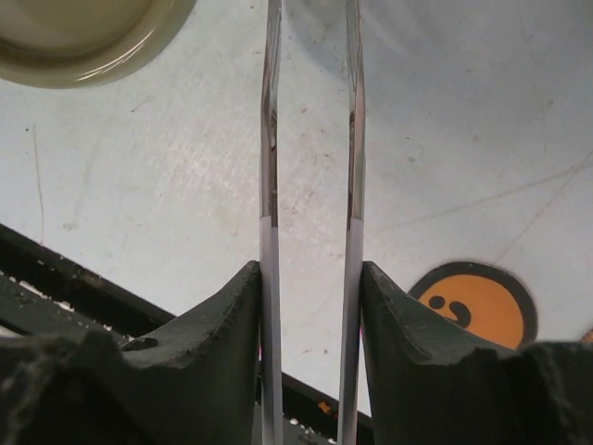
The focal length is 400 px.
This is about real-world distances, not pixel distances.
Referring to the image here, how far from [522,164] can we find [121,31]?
0.207 m

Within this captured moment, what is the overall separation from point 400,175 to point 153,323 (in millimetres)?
192

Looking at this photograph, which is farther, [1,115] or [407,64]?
[1,115]

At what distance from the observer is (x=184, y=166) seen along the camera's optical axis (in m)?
0.224

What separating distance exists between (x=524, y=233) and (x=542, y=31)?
10.1 cm

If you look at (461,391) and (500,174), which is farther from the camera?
(500,174)

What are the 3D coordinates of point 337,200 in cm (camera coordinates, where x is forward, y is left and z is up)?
(22.0, -2.3, 1.2)

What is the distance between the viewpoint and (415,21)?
0.592ft

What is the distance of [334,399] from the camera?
0.281m

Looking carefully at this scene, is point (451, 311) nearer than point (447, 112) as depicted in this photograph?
No

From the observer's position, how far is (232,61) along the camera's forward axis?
199 mm

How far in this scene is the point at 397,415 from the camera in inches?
3.14

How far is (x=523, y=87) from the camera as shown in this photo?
0.607 ft

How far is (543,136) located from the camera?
192 mm

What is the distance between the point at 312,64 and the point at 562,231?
6.32 inches

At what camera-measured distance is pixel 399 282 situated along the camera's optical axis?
9.29 inches

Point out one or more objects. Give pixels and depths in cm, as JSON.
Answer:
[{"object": "black-rimmed orange coaster", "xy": [473, 301], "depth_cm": 23.4}]

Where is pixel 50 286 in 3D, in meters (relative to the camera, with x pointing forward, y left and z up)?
(0.273, 0.165, -0.043)
